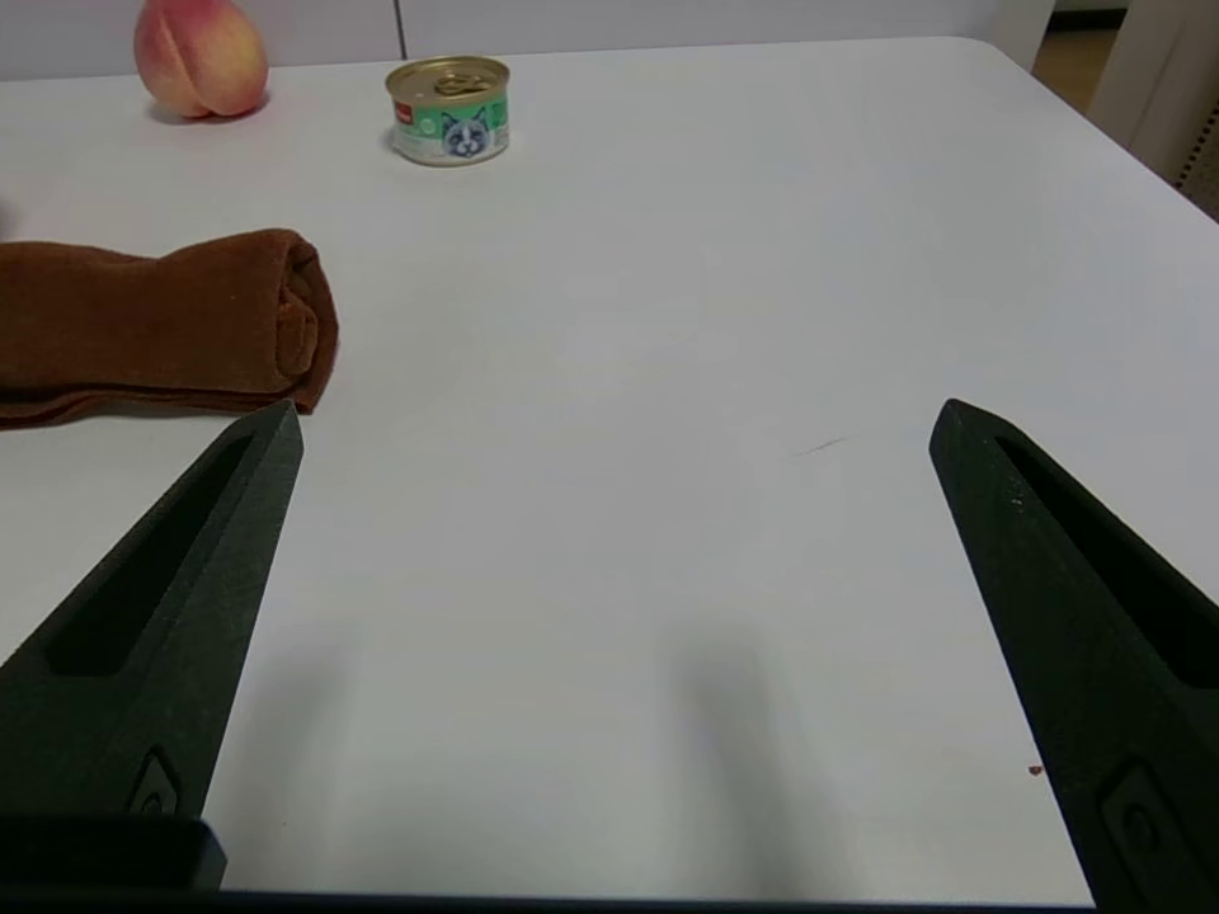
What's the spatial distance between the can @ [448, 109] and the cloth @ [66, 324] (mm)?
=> The Euclidean distance from the can @ [448, 109] to the cloth @ [66, 324] measures 234 mm.
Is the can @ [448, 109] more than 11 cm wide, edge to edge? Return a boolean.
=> False
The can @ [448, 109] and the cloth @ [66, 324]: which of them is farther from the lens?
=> Of the can @ [448, 109] and the cloth @ [66, 324], the one with the larger depth is the can.
